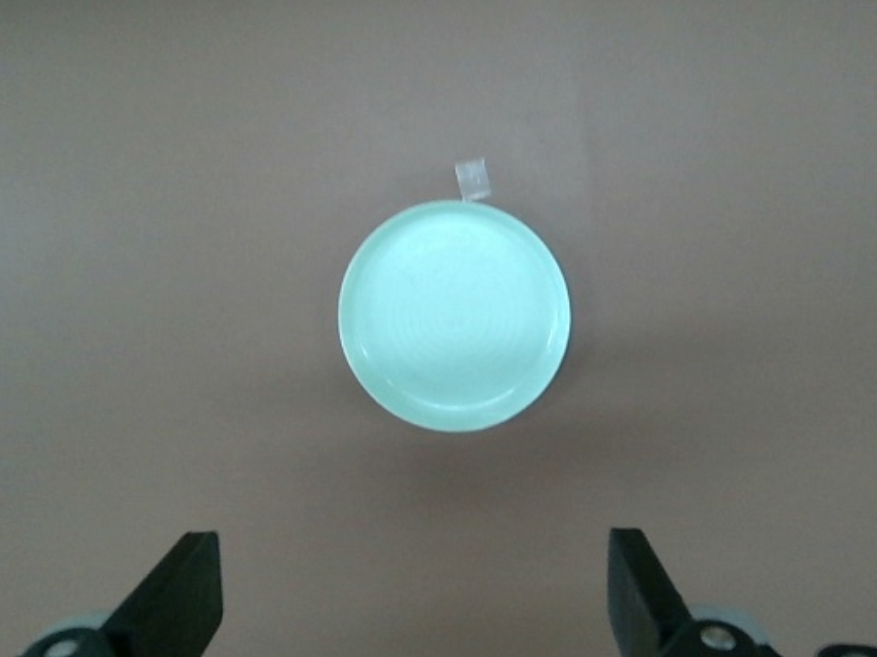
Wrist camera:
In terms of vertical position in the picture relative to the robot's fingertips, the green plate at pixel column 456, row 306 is further up.
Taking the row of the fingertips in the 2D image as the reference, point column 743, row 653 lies below it.
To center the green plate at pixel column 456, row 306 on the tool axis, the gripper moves 1.0 centimetres right and 2.1 centimetres up.
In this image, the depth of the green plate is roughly 53.2 centimetres.
